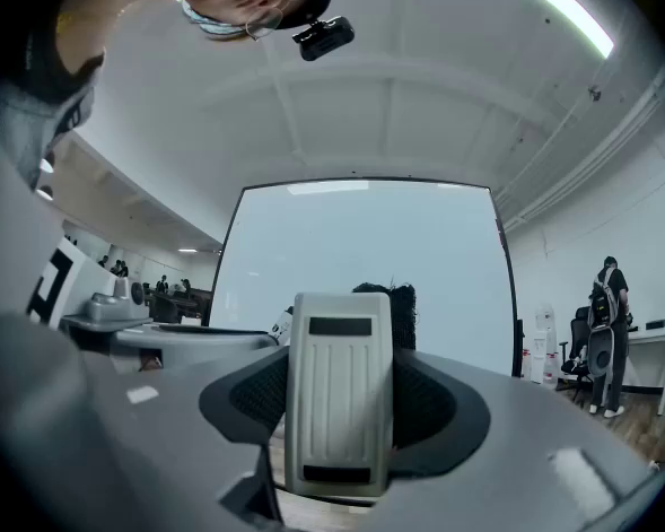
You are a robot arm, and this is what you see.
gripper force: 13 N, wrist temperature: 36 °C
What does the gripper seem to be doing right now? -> Holding a pale block near a whiteboard-like panel
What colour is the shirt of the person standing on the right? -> Black
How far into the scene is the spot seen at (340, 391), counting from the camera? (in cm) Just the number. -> 7.9
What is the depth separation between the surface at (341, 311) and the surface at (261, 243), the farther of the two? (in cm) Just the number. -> 64.7
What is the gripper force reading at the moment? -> 13 N
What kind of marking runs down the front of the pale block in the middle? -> Vertical ridges or grooves
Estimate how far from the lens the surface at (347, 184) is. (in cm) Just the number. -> 75.2
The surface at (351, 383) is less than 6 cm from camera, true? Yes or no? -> No
